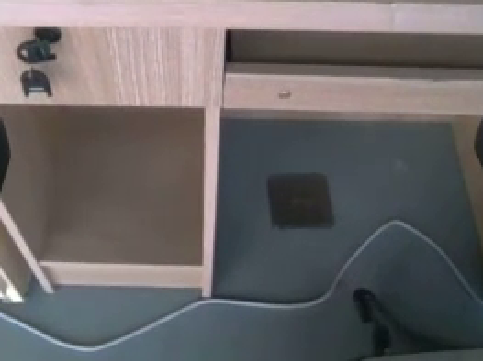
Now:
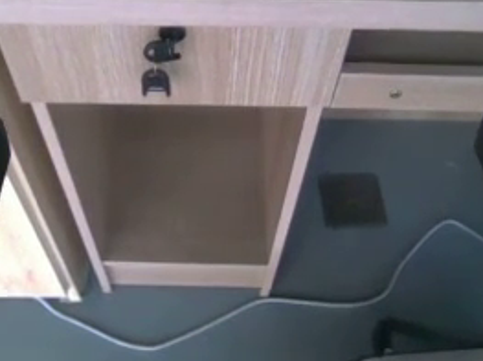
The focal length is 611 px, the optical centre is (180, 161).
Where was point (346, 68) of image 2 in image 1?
[229, 68]
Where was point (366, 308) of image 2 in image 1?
[310, 309]
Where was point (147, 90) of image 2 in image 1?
[28, 91]
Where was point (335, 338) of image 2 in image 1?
[274, 338]
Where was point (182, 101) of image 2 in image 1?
[73, 102]
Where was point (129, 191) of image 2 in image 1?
[69, 192]
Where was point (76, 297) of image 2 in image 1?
[17, 298]
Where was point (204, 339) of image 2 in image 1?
[143, 340]
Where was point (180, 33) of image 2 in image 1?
[56, 34]
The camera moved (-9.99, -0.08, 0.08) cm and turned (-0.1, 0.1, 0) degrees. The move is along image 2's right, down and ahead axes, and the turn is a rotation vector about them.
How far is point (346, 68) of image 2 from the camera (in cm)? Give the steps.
Match in image 1: (229, 68)
Lens distortion: small
Without the rotation = (229, 68) rotated by (0.1, -0.1, 0) degrees = (228, 67)
Shift in x = 228 - 346 = -118 px
Pixels from centre = 228 - 180 = 48 px
Depth = (focal length * move right - pixels from centre * move ahead) / shift = (611 * (-9.99) - 48 * 0.08) / (-118) = (-6103.89 - 3.84) / (-118) = -6107.73 / (-118) = 51.8 cm
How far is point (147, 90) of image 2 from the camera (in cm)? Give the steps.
Match in image 1: (28, 91)
Lens distortion: small
Without the rotation = (28, 91) rotated by (0.1, -0.1, 0) degrees = (27, 90)
Shift in x = 27 - 147 = -120 px
Pixels from centre = 27 - 180 = -153 px
Depth = (focal length * move right - pixels from centre * move ahead) / shift = (611 * (-9.99) - (-153) * 0.08) / (-120) = (-6103.89 - (-12.24)) / (-120) = -6091.65 / (-120) = 50.8 cm
